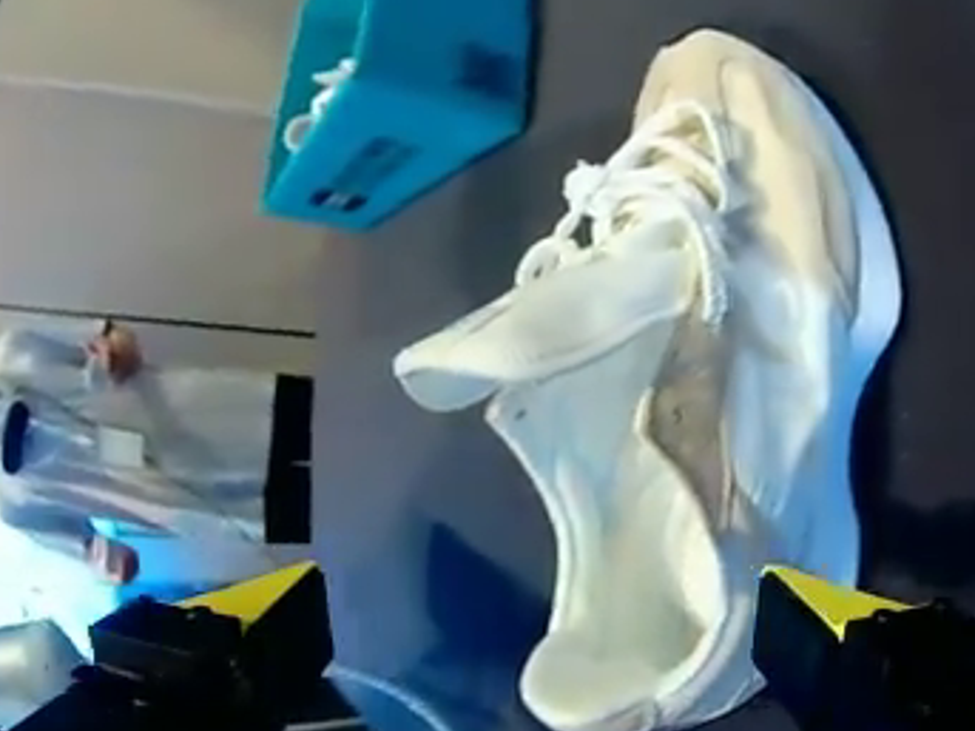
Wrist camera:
> A robot reported the white shoe as the more distant object compared with the shoebox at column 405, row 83. Was that report accurate?
no
> Project the centers of the shoebox and the tongue onto the image's horizontal axis. Which end of the resulting interval, right or left, comes from the tongue?
right
> If this photo were flipped upside down, would the tongue appear below the shoebox?
no
> To find the white shoe in a copy of this photo rotated 180 degrees, should you look on the left or right?
left
> Suppose a depth sensor read the tongue as exactly as far away as the shoebox, and the reading for the shoebox was accurate. Was the reading for the tongue too high or too low?
too high
> From the camera's view, which of left or right makes the statement 'the white shoe lies to the ___ of the shoebox' true?
right
